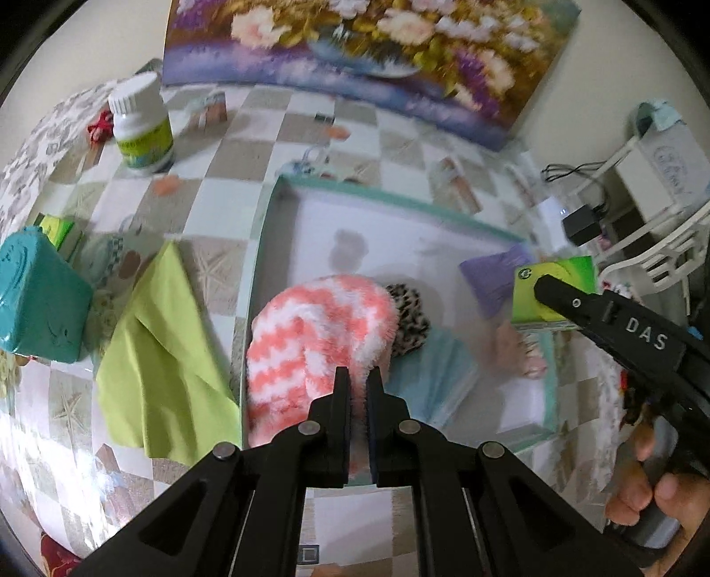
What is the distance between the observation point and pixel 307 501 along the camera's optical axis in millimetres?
156

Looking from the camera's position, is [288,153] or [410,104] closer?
[288,153]

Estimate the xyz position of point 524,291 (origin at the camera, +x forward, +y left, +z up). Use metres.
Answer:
(0.164, -0.120, 0.009)

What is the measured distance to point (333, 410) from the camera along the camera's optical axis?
89 mm

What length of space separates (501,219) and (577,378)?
0.850 ft

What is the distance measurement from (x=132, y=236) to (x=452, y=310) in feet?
1.00

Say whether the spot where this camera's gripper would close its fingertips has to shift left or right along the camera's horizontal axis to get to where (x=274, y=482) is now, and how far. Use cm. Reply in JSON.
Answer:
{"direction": "left", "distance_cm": 1.9}

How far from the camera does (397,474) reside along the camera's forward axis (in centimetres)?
6.5

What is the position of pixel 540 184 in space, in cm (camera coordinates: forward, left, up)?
(42.5, -38.7, 24.9)

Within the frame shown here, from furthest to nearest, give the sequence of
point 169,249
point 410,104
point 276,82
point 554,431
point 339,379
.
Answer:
point 410,104, point 276,82, point 554,431, point 169,249, point 339,379

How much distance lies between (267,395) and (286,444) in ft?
0.25

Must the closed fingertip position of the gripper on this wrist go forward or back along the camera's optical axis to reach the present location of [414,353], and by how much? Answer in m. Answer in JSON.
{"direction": "forward", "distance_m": 0.062}

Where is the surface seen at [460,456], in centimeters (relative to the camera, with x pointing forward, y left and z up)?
(6.7, -3.1, -4.5)

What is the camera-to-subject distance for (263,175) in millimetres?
235

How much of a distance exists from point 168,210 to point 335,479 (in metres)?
0.25

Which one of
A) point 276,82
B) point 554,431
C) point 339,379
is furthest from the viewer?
point 276,82

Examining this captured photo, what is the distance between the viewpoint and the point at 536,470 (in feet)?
0.72

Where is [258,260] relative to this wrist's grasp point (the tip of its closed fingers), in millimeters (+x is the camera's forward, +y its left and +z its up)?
(50, 67, 66)

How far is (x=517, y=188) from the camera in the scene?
1.221 ft

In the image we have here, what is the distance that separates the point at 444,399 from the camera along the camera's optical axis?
0.19 metres

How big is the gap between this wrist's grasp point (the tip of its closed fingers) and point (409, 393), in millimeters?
68

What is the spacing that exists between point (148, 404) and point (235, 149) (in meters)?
0.25

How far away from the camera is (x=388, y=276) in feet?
0.77

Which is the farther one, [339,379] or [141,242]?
[141,242]

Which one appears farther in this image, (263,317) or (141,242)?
(141,242)

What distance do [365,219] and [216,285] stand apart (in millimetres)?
145

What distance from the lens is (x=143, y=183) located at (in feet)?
0.64
